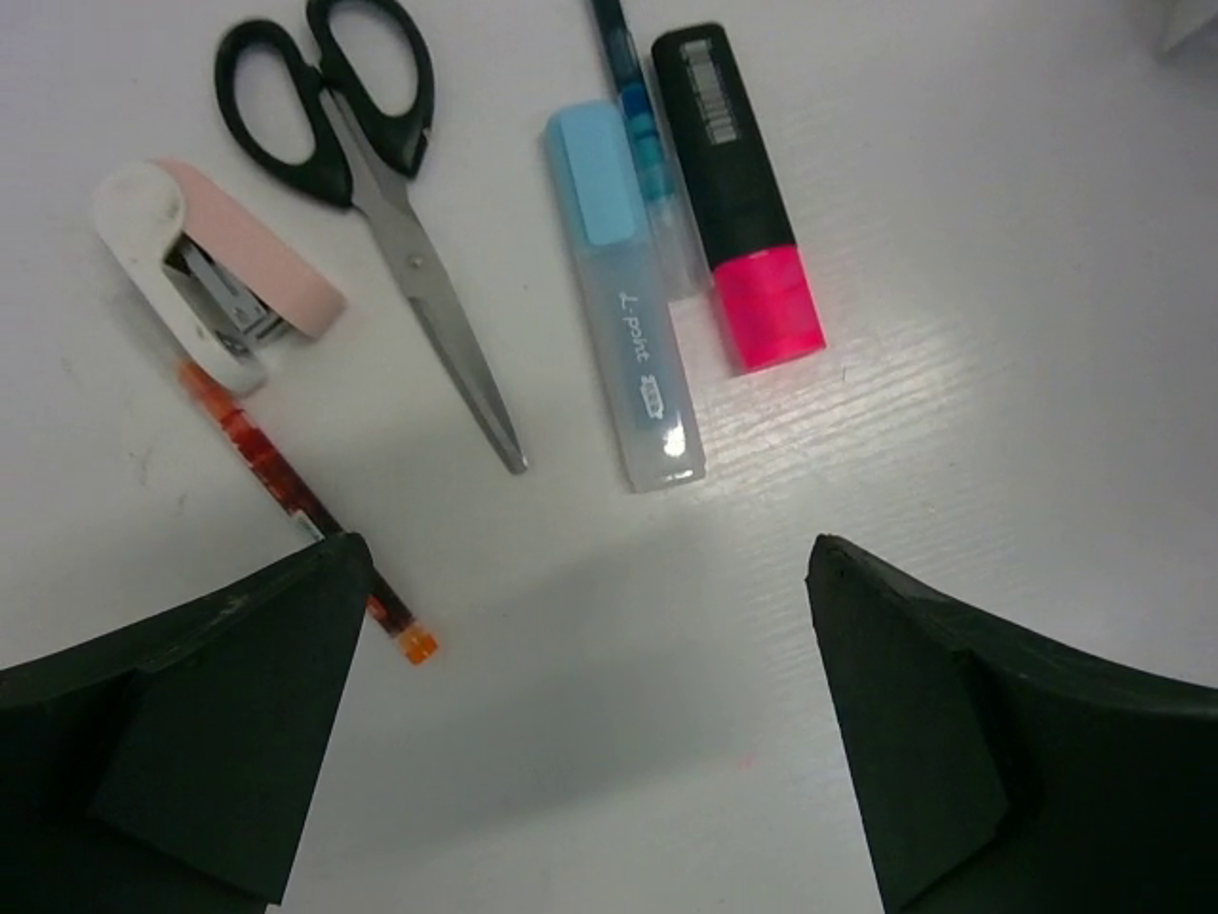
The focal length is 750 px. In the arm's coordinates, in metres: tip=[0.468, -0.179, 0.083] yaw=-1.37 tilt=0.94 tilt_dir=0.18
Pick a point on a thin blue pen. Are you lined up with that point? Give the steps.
Thin blue pen: pixel (638, 115)
Where the gripper would land if lowered vertically: (590, 533)
Offset right in the image ≈ 0.015 m
Offset up in the image ≈ 0.125 m
Image right, in the arm's axes = (cos(yaw), sin(yaw)) = (cos(-1.37), sin(-1.37)) = (0.199, -0.980)
Image up, in the arm's axes = (-sin(yaw), cos(yaw)) = (0.980, 0.199)
Move = offset right · image right + offset up · image up = 0.015 · (0.199, -0.980) + 0.125 · (0.980, 0.199) = (0.125, 0.010) m
Goal = tip + move = (0.468, -0.179) + (0.125, 0.010) = (0.593, -0.169) m
Length of the move = √(0.125² + 0.010²) = 0.125 m
Lined up (within 0.02 m)? 0.125 ≥ 0.02, so no
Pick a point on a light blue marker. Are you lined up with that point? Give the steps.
Light blue marker: pixel (628, 315)
Where the gripper would land if lowered vertically: (590, 533)
Offset right in the image ≈ 0.012 m
Offset up in the image ≈ 0.064 m
Image right, in the arm's axes = (cos(yaw), sin(yaw)) = (cos(-1.37), sin(-1.37)) = (0.199, -0.980)
Image up, in the arm's axes = (-sin(yaw), cos(yaw)) = (0.980, 0.199)
Move = offset right · image right + offset up · image up = 0.012 · (0.199, -0.980) + 0.064 · (0.980, 0.199) = (0.065, 0.001) m
Goal = tip + move = (0.468, -0.179) + (0.065, 0.001) = (0.533, -0.178) m
Length of the move = √(0.065² + 0.001²) = 0.065 m
Lined up (within 0.02 m)? 0.065 ≥ 0.02, so no
